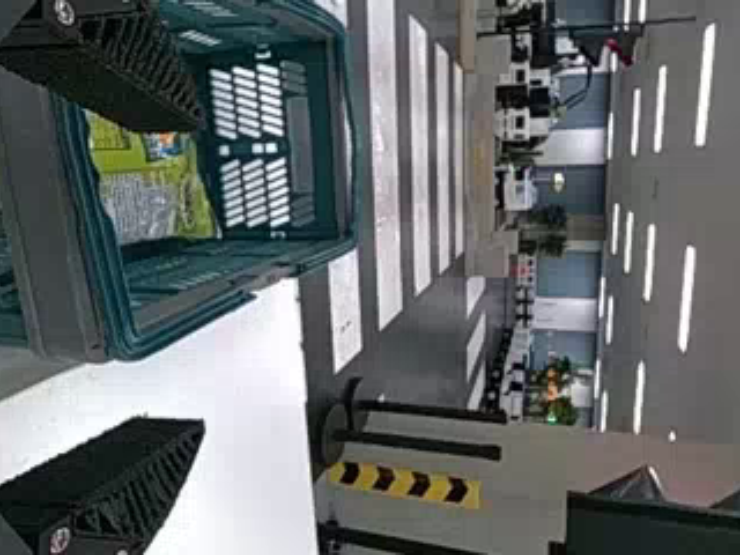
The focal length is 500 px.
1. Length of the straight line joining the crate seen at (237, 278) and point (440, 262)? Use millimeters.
4974 mm
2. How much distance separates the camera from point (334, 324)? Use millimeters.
2703 mm
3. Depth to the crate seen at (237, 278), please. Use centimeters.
33.4 cm
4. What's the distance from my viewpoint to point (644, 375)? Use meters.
7.775 m
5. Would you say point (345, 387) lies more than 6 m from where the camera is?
no
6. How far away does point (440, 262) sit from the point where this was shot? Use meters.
5.236 m
